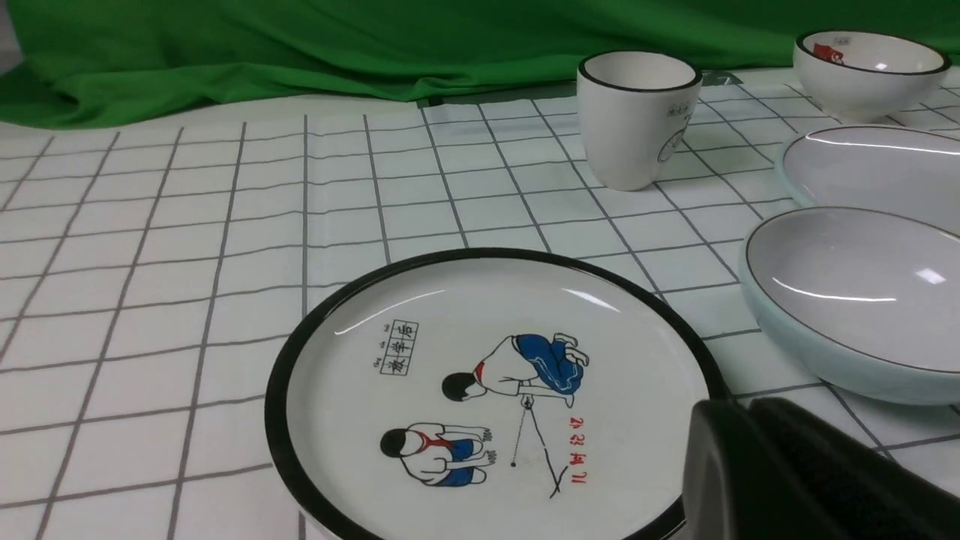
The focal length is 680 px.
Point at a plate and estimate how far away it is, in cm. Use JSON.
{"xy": [491, 379], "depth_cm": 31.2}
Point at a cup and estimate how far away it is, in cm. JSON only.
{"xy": [648, 102], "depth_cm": 41.3}
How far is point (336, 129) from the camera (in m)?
0.55
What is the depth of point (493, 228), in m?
0.43
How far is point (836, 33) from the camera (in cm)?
61.2
